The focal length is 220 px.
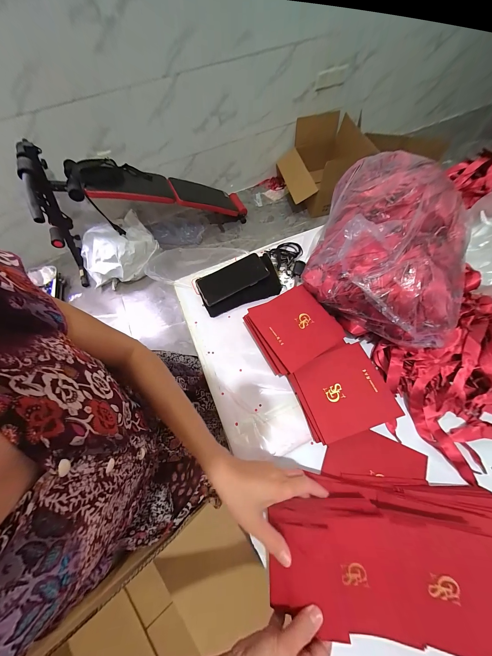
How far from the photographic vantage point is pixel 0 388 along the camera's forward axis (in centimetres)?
15.6

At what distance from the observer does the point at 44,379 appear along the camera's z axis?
18.2cm

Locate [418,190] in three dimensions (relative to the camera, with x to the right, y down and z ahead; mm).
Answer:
(277, -221, 345)

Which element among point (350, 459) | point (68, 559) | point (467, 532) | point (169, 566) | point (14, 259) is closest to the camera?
point (68, 559)

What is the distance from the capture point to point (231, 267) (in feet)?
1.72

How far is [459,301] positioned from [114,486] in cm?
58.6

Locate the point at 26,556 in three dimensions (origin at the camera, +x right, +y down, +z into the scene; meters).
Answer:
(-0.156, 0.162, 0.153)

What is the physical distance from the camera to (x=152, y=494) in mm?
373

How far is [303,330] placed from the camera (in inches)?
16.42

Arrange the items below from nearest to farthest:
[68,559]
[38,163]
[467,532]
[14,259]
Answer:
[68,559]
[14,259]
[467,532]
[38,163]

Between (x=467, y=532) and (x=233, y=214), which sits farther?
(x=233, y=214)

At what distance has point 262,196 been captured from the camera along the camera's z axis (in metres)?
1.74

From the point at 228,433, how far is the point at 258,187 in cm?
205.7

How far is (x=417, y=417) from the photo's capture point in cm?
39.2

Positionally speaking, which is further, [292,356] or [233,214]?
[233,214]

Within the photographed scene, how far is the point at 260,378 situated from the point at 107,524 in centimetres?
29.8

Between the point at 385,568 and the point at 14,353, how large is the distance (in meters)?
0.46

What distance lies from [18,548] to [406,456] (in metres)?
0.50

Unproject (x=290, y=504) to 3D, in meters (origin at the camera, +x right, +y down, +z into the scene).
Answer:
(0.062, 0.243, 0.296)

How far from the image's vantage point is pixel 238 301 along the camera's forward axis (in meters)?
0.51

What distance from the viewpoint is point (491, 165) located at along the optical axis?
505 millimetres

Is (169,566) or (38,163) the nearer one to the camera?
(169,566)

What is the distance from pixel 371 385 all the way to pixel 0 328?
0.48 metres
